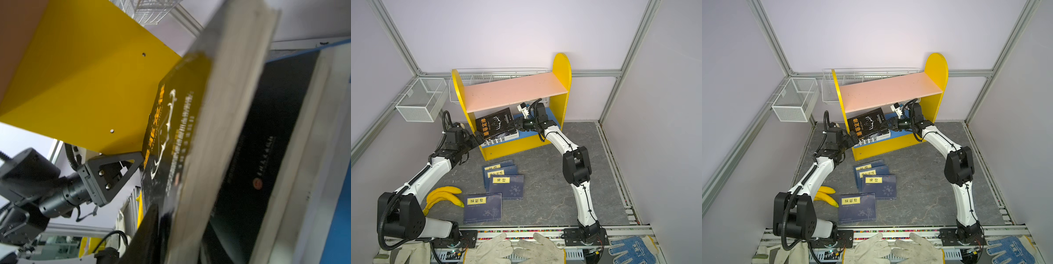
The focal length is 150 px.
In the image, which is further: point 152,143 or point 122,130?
point 122,130

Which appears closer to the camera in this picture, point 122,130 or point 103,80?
point 103,80

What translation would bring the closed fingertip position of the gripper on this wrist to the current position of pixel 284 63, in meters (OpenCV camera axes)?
(0.080, -0.094, 0.010)

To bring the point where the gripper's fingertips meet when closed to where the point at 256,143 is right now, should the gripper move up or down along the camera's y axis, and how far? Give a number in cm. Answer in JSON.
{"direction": "up", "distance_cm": 4.0}

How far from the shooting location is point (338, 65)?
0.301 feet

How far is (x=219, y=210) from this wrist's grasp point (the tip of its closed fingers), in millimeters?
41

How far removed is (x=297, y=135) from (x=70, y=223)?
0.98 meters

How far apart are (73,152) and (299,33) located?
0.52 meters

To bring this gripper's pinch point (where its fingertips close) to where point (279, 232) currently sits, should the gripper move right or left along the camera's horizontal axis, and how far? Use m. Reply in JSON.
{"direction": "right", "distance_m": 0.066}

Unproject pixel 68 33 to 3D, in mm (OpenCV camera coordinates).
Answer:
(-145, -125, 195)

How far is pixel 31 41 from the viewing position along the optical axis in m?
0.18

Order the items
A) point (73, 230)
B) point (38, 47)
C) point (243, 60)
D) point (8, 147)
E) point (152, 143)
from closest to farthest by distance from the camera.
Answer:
1. point (243, 60)
2. point (152, 143)
3. point (38, 47)
4. point (8, 147)
5. point (73, 230)

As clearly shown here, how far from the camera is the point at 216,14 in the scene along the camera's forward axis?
63 millimetres

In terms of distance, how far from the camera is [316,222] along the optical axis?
10.8 cm

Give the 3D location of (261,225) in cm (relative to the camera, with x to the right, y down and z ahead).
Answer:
(5.1, 5.2, 9.0)

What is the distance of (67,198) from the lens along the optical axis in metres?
0.26

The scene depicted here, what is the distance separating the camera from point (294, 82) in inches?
3.83

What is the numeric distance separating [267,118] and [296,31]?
366 mm

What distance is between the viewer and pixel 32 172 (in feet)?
0.77

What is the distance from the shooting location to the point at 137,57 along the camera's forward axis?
0.783 feet

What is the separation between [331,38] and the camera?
0.29m

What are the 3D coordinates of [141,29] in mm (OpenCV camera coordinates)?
(-55, -157, 236)

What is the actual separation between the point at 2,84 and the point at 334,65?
12.02 inches

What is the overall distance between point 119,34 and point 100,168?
192 mm

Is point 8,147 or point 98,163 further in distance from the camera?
point 8,147

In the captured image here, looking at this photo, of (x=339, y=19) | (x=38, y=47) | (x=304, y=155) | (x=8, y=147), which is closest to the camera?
(x=304, y=155)

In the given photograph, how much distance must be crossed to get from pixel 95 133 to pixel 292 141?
238 millimetres
